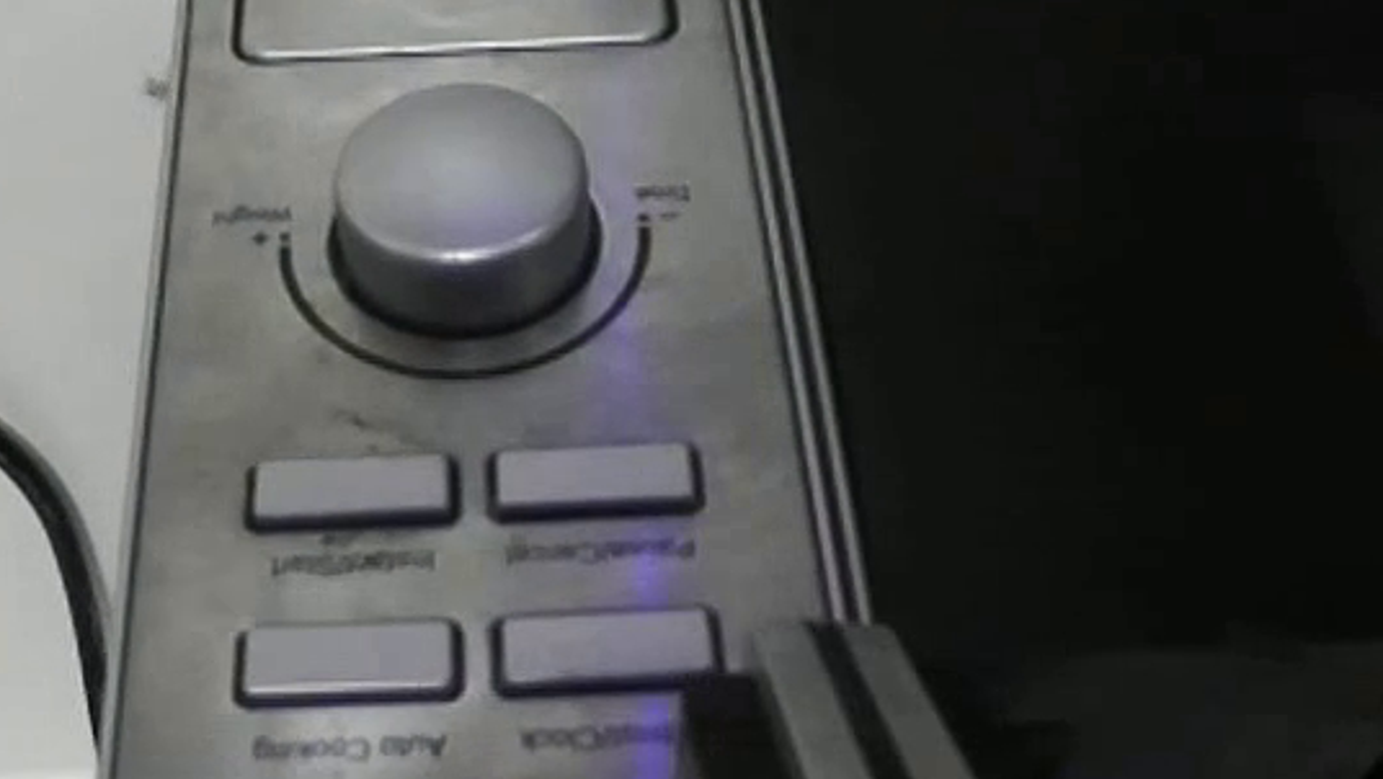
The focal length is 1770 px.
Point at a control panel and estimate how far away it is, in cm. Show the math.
Pixel: (450, 408)
Opposite edges: (132, 462), (845, 535)
Apparent span = sqrt((845 - 132)^2 + (535 - 462)^2) = 717 px
Real span: about 8.0 cm
Distance = focal length * real span / apparent span = 1770 * 8.0 / 717 = 19.7 cm
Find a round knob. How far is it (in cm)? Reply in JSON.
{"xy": [465, 210], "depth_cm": 20.5}
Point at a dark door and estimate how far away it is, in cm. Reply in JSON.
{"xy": [1177, 248], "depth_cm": 21.4}
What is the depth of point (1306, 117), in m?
0.225
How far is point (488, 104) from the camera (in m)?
0.213
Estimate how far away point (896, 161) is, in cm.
22.3
